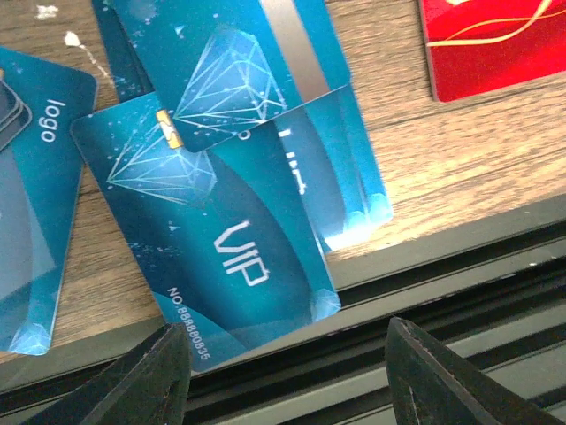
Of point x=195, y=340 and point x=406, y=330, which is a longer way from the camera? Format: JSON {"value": "point x=195, y=340"}
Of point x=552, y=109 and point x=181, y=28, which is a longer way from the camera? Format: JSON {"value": "point x=552, y=109"}
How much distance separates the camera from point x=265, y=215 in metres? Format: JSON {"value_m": 0.108}
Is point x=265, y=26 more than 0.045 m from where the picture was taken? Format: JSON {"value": true}
